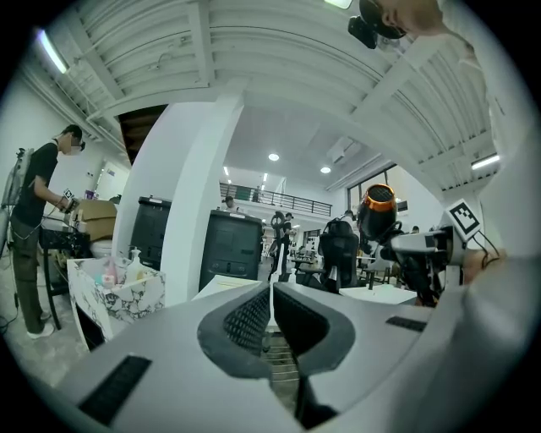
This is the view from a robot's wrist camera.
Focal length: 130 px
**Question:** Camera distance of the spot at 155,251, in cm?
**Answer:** About 89.6cm

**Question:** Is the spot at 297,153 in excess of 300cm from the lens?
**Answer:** Yes

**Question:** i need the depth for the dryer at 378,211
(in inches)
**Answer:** About 7.6in

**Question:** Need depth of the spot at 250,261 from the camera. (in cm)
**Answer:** About 111.9cm

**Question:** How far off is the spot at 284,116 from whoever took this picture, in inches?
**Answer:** About 150.3in

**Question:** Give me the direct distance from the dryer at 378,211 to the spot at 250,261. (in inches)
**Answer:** About 42.7in

